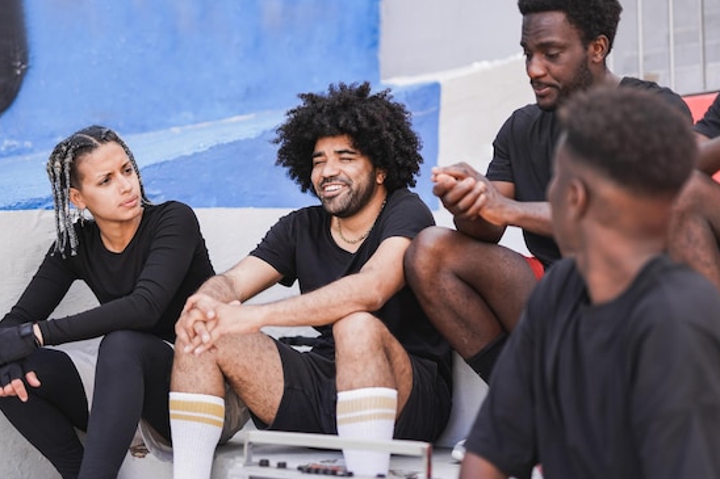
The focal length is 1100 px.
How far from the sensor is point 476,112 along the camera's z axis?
5.74 meters

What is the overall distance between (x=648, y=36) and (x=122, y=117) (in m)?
2.62

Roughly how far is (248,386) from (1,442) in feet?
3.57

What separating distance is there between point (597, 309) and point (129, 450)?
2.23 metres

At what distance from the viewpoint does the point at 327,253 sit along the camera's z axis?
3682 millimetres

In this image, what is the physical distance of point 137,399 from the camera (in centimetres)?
332

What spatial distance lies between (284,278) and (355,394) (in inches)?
31.8

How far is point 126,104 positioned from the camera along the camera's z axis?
5.38 m

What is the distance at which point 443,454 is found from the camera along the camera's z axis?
3.48 m

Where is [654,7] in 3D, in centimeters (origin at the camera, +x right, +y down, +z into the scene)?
(146, -115, 549)

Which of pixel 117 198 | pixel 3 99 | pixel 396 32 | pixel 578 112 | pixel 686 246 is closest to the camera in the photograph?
pixel 578 112

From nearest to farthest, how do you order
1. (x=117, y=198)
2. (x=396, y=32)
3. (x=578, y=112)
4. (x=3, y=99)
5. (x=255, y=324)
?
1. (x=578, y=112)
2. (x=255, y=324)
3. (x=117, y=198)
4. (x=3, y=99)
5. (x=396, y=32)

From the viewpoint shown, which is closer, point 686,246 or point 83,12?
point 686,246

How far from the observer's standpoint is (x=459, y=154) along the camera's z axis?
5.74 meters

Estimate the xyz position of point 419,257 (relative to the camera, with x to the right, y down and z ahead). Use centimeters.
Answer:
(17, 5, 322)

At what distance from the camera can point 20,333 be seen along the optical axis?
3.52 meters

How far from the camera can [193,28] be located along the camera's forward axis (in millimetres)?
5548

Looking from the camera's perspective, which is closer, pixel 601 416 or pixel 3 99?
pixel 601 416

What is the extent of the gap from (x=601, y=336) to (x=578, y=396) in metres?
0.13

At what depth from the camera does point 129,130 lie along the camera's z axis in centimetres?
538

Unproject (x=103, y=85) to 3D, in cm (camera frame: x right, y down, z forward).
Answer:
(-124, -74, 530)

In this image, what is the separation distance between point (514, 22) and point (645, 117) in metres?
3.95
